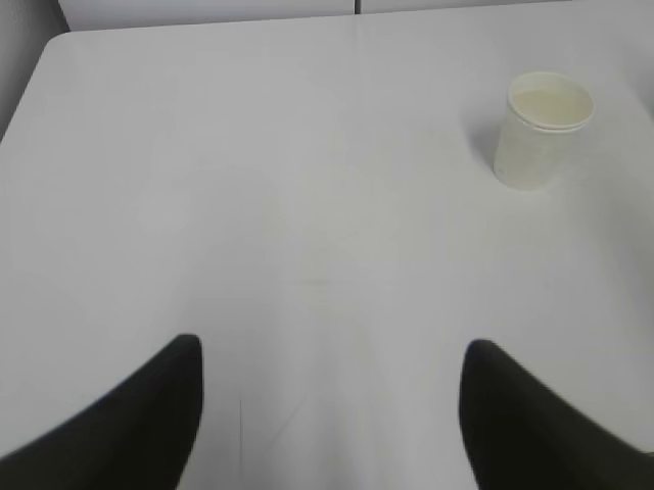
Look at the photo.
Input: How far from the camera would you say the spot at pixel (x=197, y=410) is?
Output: 4.5 inches
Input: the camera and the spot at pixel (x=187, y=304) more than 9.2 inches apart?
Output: yes
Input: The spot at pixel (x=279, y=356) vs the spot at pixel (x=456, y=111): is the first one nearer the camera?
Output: yes
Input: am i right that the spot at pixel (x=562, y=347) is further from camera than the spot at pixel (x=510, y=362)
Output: yes
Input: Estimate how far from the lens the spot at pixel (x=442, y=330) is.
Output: 15.0 inches
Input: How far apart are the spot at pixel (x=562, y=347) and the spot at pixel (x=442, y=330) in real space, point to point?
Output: 3.3 inches
